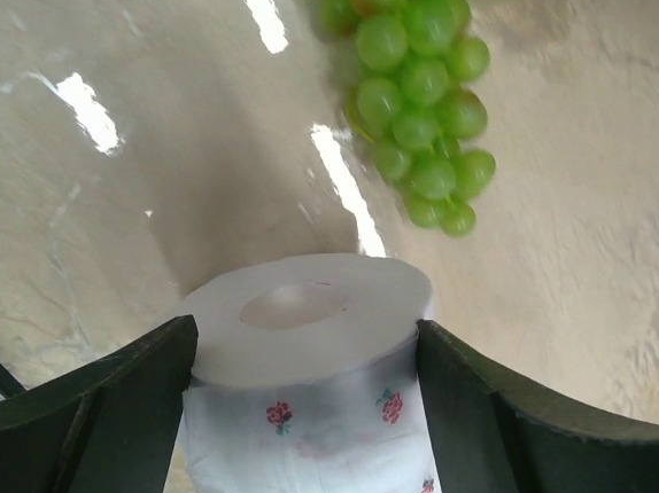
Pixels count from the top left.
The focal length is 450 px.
Given 5in, is pixel (575, 163) nearer the camera than that? Return a boolean.
=> False
Depth estimate for pixel (358, 179), please.
=> 8.6in, roughly.
From where this photo was taken, how far away is pixel (428, 118)?
=> 7.0in, roughly.
In terms of depth, which comes first from the camera: pixel (442, 352) or pixel (331, 148)?
=> It looks like pixel (442, 352) is nearer.
Range to pixel (115, 239)?
=> 7.9in, roughly.
how far away is pixel (482, 163) from the camera in this shot
=> About 7.8in.
